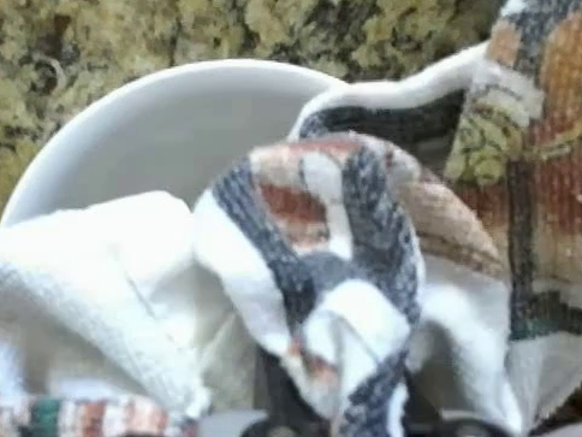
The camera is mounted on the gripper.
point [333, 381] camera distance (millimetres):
142
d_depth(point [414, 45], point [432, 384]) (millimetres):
111
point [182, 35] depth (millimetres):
268
